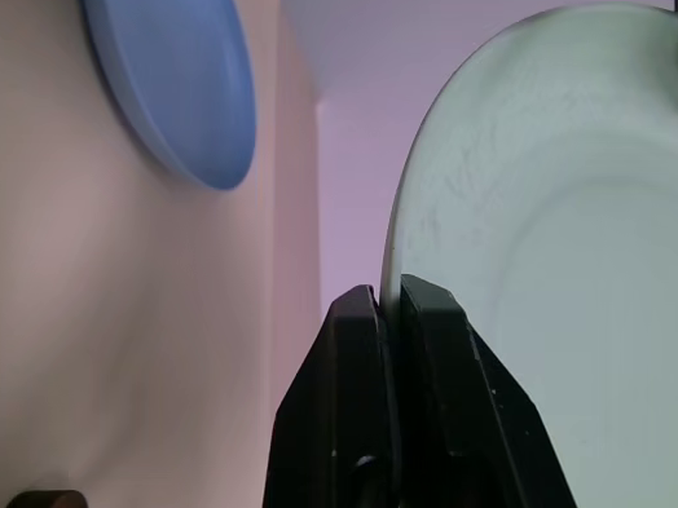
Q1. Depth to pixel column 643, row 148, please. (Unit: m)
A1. Pixel column 643, row 148 sits about 0.155 m away.

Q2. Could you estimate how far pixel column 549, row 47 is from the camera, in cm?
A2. It's roughly 13.3 cm from the lens.

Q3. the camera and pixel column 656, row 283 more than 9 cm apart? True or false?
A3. true

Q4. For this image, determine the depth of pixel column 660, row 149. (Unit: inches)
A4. I'd say 6.2 in.

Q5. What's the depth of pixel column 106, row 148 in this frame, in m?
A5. 0.265 m from the camera.

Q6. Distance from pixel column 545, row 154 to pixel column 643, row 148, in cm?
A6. 4.0 cm or so.

